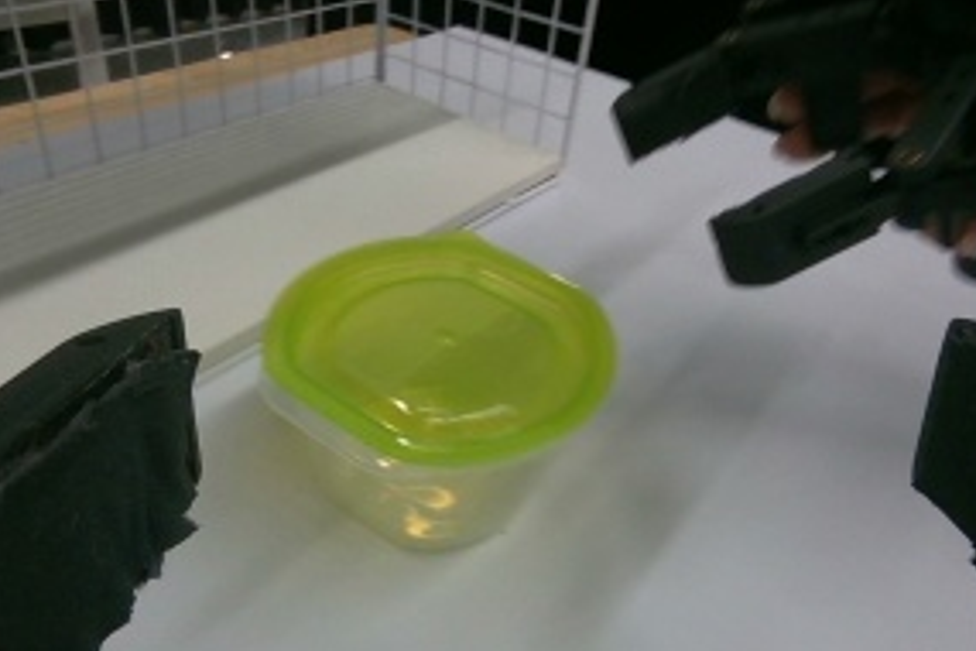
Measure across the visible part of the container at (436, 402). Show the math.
Actual size ≈ 10.0 cm
Edge pixels: (330, 485), (517, 257)
Size in pixels = √((517 - 330)² + (485 - 257)²) = 295 px
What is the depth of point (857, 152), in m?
0.183
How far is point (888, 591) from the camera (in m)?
0.246
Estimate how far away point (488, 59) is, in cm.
62.6
